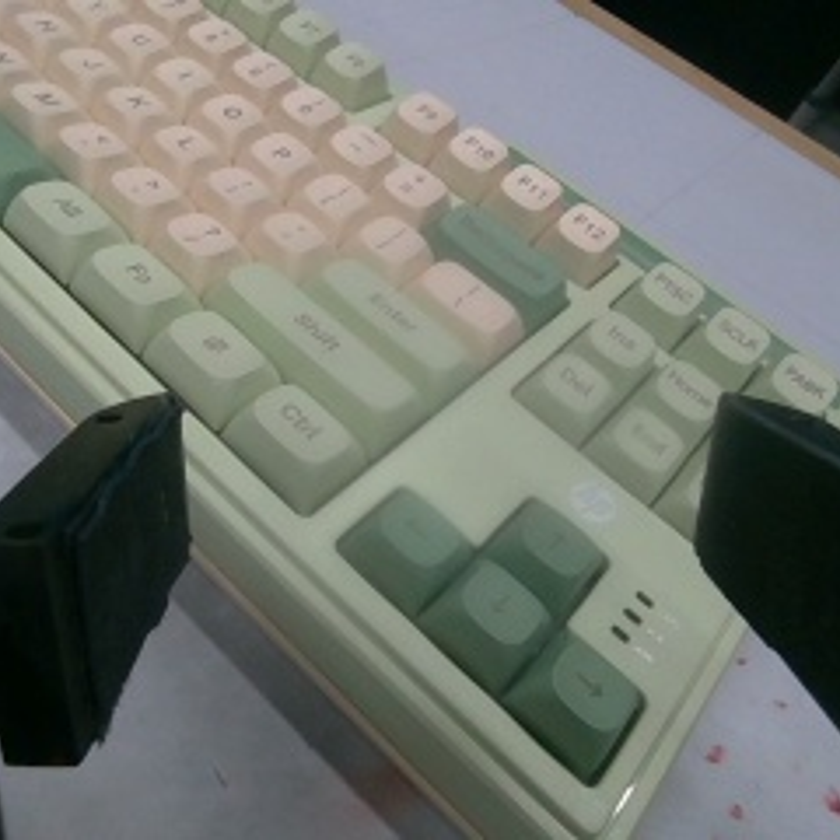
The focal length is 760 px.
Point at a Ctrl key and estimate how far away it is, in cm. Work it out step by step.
Location: (285, 435)
Endpoints: (252, 402), (338, 489)
Apparent size = sqrt((338 - 252)^2 + (489 - 402)^2) = 122 px
Real size ≈ 2.3 cm
Depth = focal length * real size / apparent size = 760 * 2.3 / 122 = 14.3 cm
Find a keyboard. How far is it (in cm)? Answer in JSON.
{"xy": [229, 225], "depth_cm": 17.4}
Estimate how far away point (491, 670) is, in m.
0.125
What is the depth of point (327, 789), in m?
0.131
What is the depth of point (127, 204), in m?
0.165
